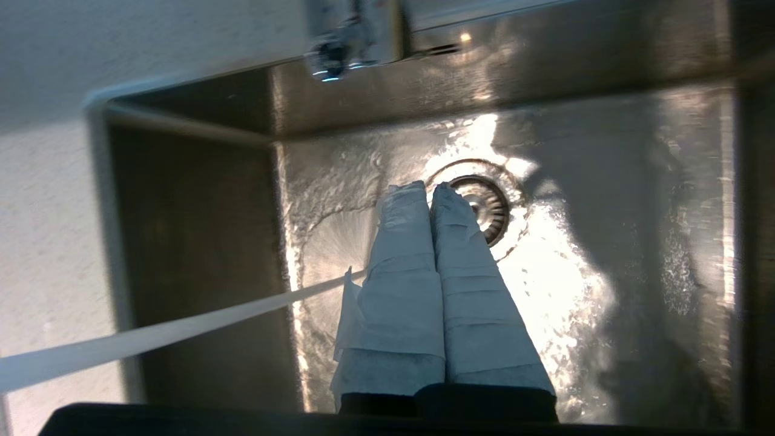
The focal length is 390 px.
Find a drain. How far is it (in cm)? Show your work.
Location: (480, 191)
Edge pixels: (468, 175), (504, 232)
Span in pixels = √((504 − 468)² + (232 − 175)²) = 67 px
Real span ≈ 7.5 cm
Depth = focal length × real span ÷ span in pixels = 390 × 7.5 ÷ 67 = 43.7 cm
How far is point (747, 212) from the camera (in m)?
0.34
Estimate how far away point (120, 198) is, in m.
0.31
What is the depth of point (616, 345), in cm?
39.5
